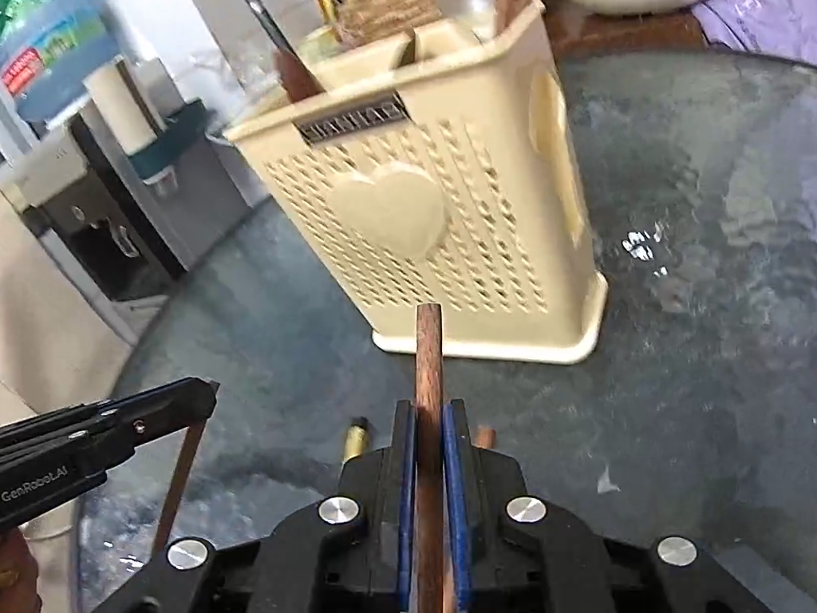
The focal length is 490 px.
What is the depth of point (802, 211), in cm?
23.5
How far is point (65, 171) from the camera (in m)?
0.72
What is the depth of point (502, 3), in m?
0.17
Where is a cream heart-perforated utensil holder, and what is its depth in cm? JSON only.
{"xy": [428, 176], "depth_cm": 18.3}
